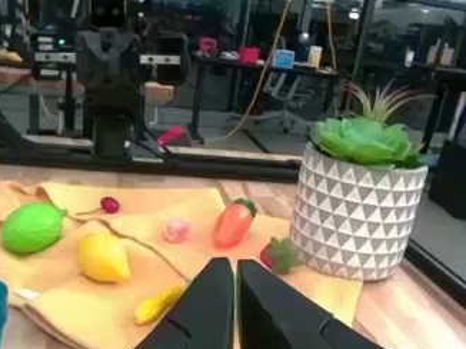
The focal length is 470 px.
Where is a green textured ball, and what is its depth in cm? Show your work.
Location: (33, 226)
Endpoints: (2, 228), (62, 228)
Apparent size = 62 - 2 = 60 px
Real size ≈ 5.7 cm
Distance from the camera = focal length × real size / apparent size = 470 × 5.7 / 60 = 44.6 cm
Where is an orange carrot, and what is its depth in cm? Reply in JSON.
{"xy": [236, 219], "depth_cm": 53.2}
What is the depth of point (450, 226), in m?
3.301
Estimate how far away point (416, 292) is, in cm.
49.8
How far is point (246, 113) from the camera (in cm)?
488.8
